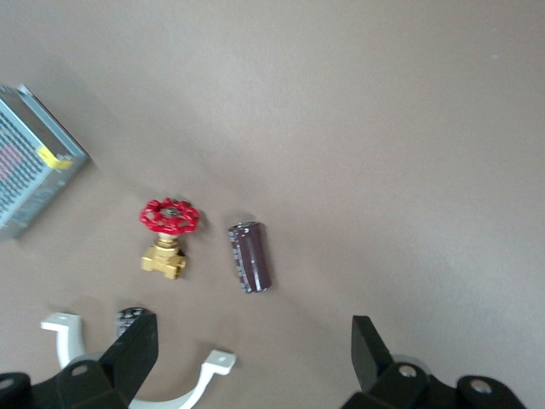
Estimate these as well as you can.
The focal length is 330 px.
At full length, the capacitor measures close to 6 cm.
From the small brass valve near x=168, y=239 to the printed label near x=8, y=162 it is 16 cm.
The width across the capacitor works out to 3 cm.
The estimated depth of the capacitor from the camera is 30 cm.
